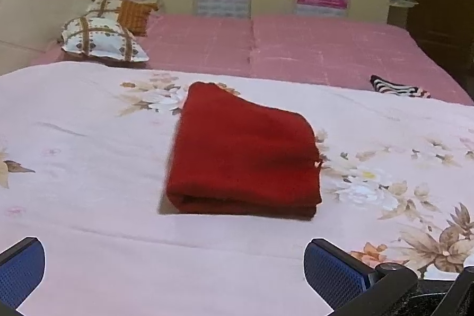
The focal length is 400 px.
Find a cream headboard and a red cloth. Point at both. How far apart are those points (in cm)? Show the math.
Cream headboard: at (6, 13), depth ≈ 146.3 cm
Red cloth: at (241, 151), depth ≈ 58.9 cm
Offset in the image plane ≈ 98.3 cm
Depth offset = 146.3 − 58.9 = 87.4 cm
Distance = √(offset in the image plane² + depth offset²) = √(98.3² + 87.4²) = 131.5 cm
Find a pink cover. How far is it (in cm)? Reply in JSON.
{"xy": [281, 40], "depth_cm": 181.8}
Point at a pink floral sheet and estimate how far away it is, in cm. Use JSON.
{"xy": [80, 172], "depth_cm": 60.8}
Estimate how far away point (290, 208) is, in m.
0.517
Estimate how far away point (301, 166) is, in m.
0.559
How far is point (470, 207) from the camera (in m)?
0.510
